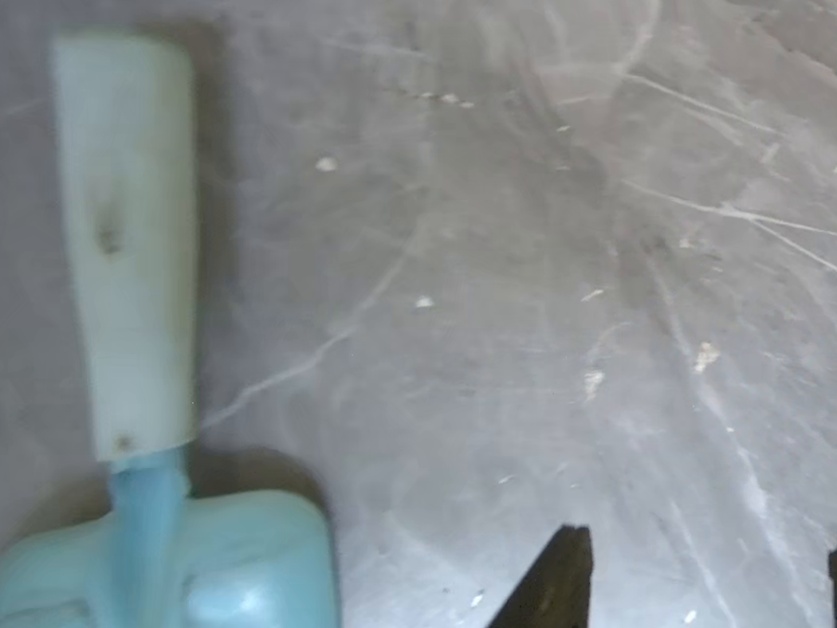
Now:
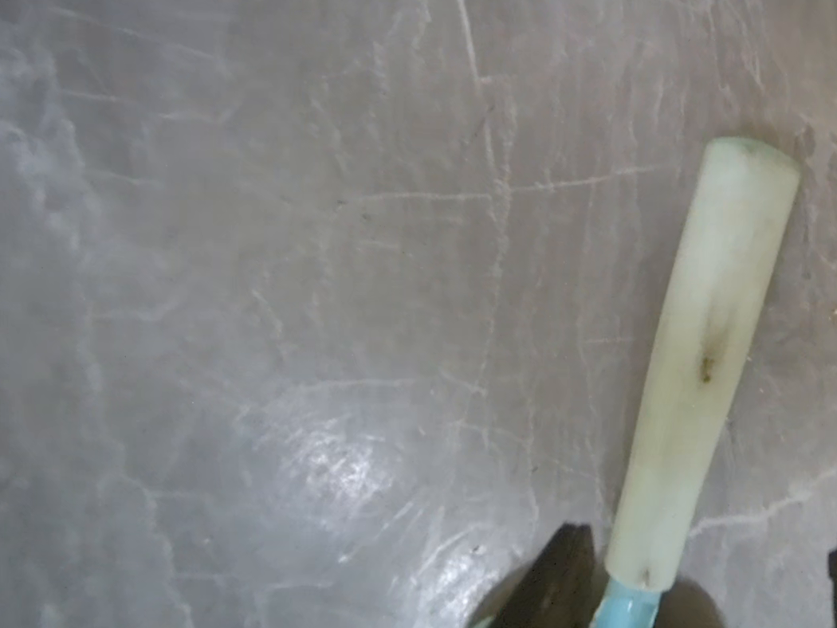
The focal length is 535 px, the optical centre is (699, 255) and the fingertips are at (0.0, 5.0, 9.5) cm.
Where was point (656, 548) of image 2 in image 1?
[127, 414]
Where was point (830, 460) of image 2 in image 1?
[362, 292]
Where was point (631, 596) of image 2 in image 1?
[136, 470]
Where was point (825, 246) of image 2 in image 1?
[283, 112]
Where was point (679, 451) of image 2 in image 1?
[107, 321]
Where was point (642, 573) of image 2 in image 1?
[120, 441]
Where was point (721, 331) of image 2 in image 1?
[110, 204]
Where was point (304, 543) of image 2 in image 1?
out of view
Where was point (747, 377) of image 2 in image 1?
[240, 251]
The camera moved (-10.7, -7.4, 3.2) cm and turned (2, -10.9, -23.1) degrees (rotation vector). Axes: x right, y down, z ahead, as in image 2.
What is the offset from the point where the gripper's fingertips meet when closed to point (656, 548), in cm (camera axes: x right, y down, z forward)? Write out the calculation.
Same point in image 1: (127, 414)
Lens distortion: small
Without the rotation = (127, 414) rotated by (-2, 10.9, 23.1) degrees = (291, 224)
Parallax in x = 291 - 656 = -365 px
Pixels from centre = 291 - 699 = -408 px
Depth = (focal length * move right - pixels from centre * move ahead) / parallax = (535 * (-10.7) - (-408) * 3.2) / (-365) = (-5724.5 - (-1305.6)) / (-365) = -4418.9 / (-365) = 12.1 cm
Right of the camera ≈ -1.0 cm
Down from the camera ≈ 6.2 cm
From the fingertips = (right, down, depth) - fingertips = (-1.0, 6.2, 12.1) - (0.0, 5.0, 9.5) = (-1.0, 1.2, 2.6) cm
Between the fingers? no
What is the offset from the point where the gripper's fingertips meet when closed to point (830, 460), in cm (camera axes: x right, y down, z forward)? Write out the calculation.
Same point in image 1: (362, 292)
Lens distortion: small
Without the rotation = (362, 292) rotated by (-2, 10.9, 23.1) degrees = (496, 202)
Parallax in x = 496 - 830 = -334 px
Pixels from centre = 496 - 699 = -203 px
Depth = (focal length * move right - pixels from centre * move ahead) / parallax = (535 * (-10.7) - (-203) * 3.2) / (-334) = (-5724.5 - (-649.6)) / (-334) = -5074.9 / (-334) = 15.2 cm
Right of the camera ≈ 3.7 cm
Down from the camera ≈ 5.5 cm
From the fingertips = (right, down, depth) - fingertips = (3.7, 5.5, 15.2) - (0.0, 5.0, 9.5) = (3.7, 0.5, 5.7) cm
Between the fingers? no
